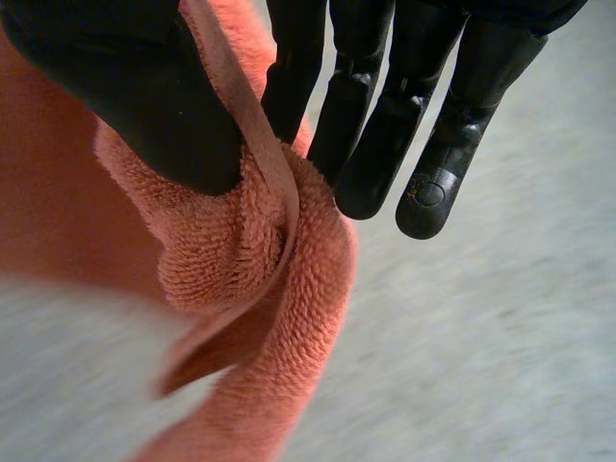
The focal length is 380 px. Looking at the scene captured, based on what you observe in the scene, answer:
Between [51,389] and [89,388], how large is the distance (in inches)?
1.74

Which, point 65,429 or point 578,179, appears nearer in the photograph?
point 65,429

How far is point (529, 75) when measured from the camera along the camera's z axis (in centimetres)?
73.2

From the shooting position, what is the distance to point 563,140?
2.306 feet

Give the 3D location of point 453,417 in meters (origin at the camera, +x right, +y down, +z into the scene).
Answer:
(0.219, 0.278, 0.551)

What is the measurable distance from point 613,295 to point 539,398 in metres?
0.230

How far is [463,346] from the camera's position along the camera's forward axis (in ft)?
1.905

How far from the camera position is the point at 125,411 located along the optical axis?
0.485m

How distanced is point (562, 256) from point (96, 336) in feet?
2.431

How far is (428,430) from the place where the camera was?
540mm

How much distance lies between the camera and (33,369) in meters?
0.481

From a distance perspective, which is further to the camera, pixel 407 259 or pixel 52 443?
pixel 407 259

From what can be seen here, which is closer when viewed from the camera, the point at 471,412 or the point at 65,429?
the point at 65,429

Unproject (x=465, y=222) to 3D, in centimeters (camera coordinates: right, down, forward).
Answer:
(26.9, -0.8, 63.2)

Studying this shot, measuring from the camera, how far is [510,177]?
2.193ft

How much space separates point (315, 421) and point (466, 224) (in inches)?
15.32

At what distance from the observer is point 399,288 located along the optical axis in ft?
1.927

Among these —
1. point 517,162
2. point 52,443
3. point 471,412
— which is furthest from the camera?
point 517,162

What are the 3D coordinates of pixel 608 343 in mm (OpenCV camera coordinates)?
(500, 190, 618)

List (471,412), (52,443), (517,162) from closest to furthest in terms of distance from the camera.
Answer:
(52,443)
(471,412)
(517,162)

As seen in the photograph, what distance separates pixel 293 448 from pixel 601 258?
602mm

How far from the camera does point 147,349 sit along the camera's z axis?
1.677 feet

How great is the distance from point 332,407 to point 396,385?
0.099 m
